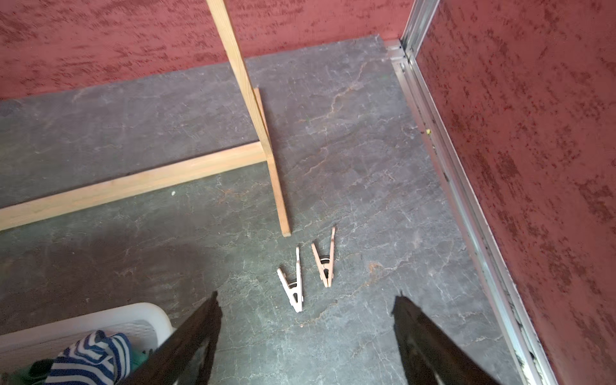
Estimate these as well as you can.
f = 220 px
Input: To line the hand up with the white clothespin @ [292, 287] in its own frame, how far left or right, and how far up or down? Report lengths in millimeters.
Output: Left 19 millimeters, down 169 millimeters
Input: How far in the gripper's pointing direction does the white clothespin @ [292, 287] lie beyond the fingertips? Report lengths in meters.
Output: 0.155 meters
